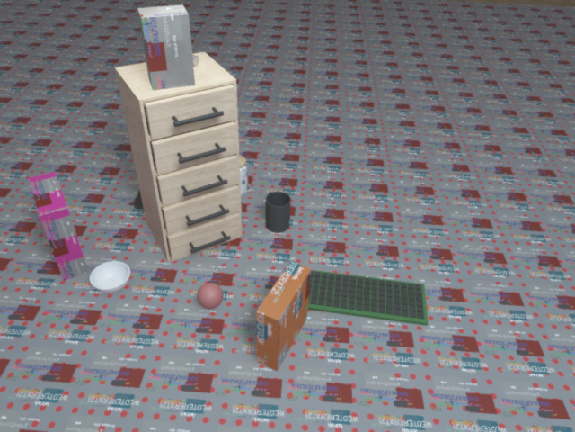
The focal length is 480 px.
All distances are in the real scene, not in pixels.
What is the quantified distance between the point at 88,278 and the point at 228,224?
394 mm

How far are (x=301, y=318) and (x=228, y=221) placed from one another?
14.28 inches

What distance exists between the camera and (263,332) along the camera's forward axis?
1.02 m

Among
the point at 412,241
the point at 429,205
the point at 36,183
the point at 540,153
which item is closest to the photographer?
the point at 36,183

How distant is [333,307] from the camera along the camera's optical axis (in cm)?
121.2

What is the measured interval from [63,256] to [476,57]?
2262 mm

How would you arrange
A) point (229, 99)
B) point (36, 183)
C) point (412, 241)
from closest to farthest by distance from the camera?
point (229, 99) < point (36, 183) < point (412, 241)

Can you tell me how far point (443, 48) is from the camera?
2.64 m

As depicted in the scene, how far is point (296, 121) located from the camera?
1967mm

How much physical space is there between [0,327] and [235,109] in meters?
0.76

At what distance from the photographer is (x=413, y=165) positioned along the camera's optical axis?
1.75 meters

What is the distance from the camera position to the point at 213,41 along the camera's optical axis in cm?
260.6

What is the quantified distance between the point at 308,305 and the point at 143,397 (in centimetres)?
43.5

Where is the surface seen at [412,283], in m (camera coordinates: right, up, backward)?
(0.332, -0.177, -1.284)

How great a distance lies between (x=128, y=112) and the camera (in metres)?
1.17

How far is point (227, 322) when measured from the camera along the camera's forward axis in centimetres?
118.3

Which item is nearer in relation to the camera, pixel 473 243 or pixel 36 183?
pixel 36 183

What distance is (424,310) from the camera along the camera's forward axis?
1213mm

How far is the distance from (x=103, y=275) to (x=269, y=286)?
437 millimetres

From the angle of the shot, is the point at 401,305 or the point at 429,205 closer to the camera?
the point at 401,305

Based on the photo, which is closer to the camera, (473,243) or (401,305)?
(401,305)

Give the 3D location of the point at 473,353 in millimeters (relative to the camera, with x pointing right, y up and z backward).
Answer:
(436, -322, -1138)

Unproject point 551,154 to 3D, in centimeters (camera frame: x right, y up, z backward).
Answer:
(99.7, 23.3, -183.3)
